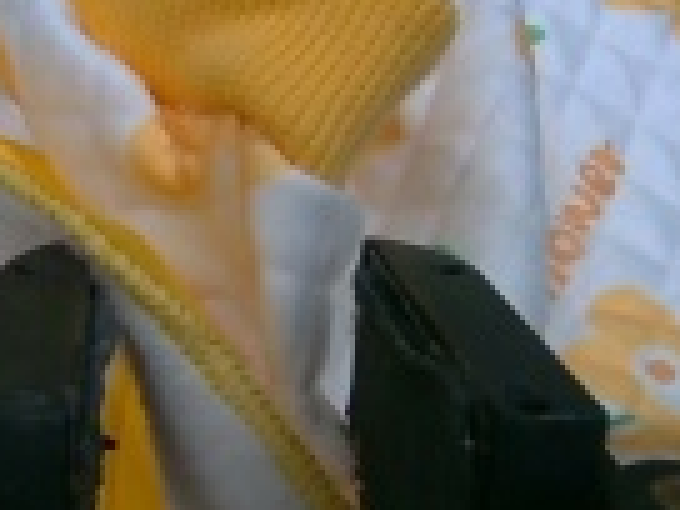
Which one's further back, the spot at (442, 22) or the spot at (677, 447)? spot at (677, 447)
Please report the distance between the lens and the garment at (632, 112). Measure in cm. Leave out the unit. 17.5
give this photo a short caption gripper over yellow and white fabric
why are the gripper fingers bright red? they aren't red, they're black.
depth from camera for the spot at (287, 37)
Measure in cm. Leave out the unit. 9.5
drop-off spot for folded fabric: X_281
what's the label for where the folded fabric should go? the folded fabric should go to X_281.
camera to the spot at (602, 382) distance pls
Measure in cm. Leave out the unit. 14.8
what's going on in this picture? two black gripper fingers are in front of a pile of soft white and yellow fabric, some of it ribbed and some quilted with a flower print.
